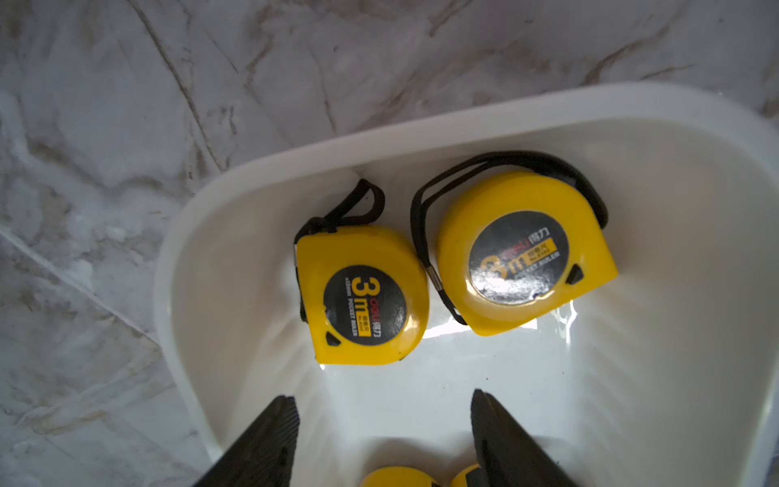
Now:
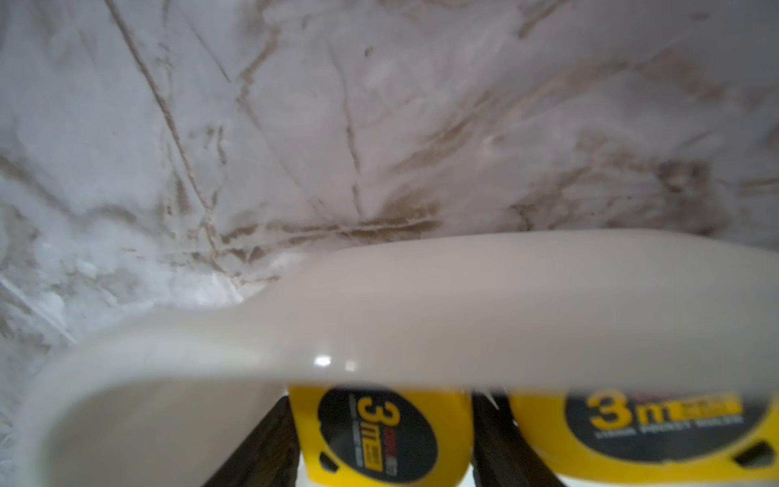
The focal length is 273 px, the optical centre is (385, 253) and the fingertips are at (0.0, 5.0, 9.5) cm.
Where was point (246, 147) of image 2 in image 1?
[252, 120]
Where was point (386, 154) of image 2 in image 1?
[353, 118]
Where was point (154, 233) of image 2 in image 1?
[178, 195]
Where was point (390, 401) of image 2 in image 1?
[372, 276]
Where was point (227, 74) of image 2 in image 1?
[236, 68]
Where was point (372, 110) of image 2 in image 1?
[341, 88]
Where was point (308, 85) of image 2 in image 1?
[296, 72]
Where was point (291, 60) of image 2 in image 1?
[283, 56]
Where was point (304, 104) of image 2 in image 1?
[294, 86]
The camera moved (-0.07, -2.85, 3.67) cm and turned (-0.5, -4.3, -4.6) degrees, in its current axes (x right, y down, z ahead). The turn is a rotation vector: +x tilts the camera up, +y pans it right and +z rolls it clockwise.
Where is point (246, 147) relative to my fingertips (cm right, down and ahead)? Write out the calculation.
Same point in image 1: (252, 120)
Lens distortion: small
With the camera's turn undone = (252, 120) rotated by (0.5, 4.3, 4.6) degrees = (287, 112)
Parallax in x = 287 - 246 = 41 px
Pixels from centre = 287 - 385 = -98 px
Depth = (focal length * move right - pixels from centre * move ahead) / parallax = (273 * (-0.07) - (-98) * 3.67) / 41 = (-19.11 - (-359.66)) / 41 = 340.55 / 41 = 8.3 cm
Right of the camera ≈ -4.2 cm
Down from the camera ≈ -3.0 cm
From the fingertips = (right, down, depth) - fingertips = (-4.2, -3.0, 8.3) - (0.0, 5.0, 9.5) = (-4.2, -8.0, -1.2) cm
Between the fingers? no
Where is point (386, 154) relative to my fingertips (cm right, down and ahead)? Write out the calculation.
Same point in image 1: (353, 118)
Lens distortion: small, but non-square pixels can throw off triangulation
Depth ≈ 7.9 cm
Right of the camera ≈ 0.0 cm
Down from the camera ≈ -2.7 cm
From the fingertips = (right, down, depth) - fingertips = (0.0, -2.7, 7.9) - (0.0, 5.0, 9.5) = (0.0, -7.7, -1.6) cm
Between the fingers? no
